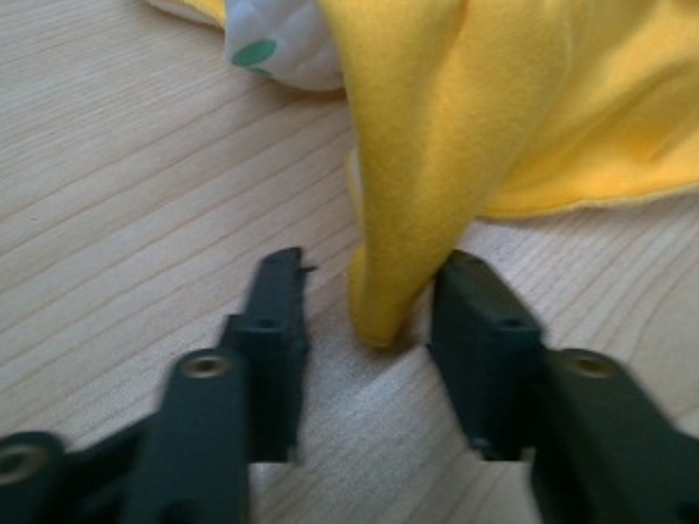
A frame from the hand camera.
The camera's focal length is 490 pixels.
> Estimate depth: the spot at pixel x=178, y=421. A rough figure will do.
about 6 centimeters
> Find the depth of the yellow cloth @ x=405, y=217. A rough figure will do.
about 8 centimeters
